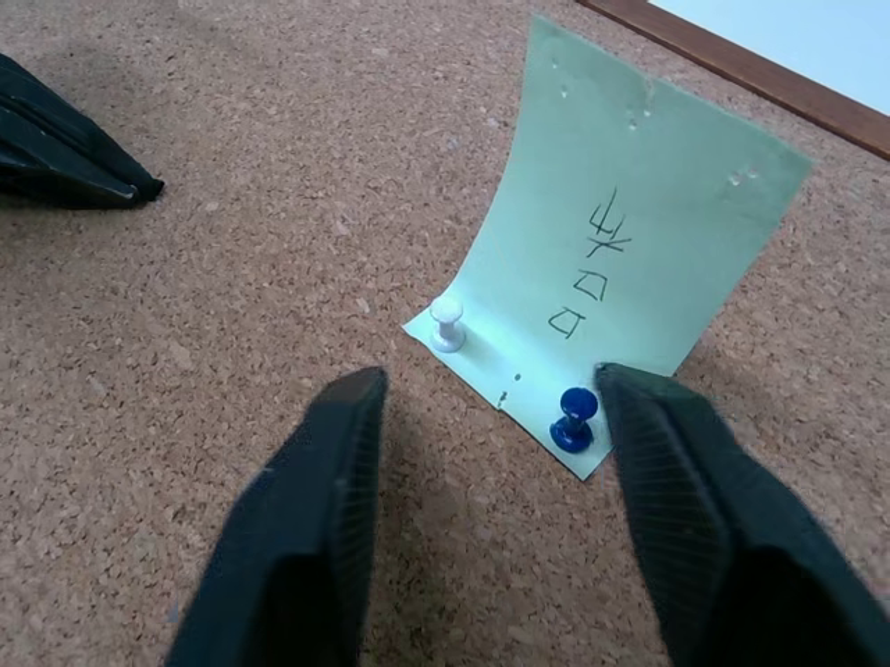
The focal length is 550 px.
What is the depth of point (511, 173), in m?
0.108
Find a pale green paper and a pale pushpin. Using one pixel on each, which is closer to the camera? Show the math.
Pale green paper: pixel (702, 184), depth: about 8.2 cm
Pale pushpin: pixel (573, 437), depth: about 10.6 cm
Depths: 8.2 < 10.6
Closer: pale green paper
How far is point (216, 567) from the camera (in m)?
0.066
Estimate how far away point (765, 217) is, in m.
0.078
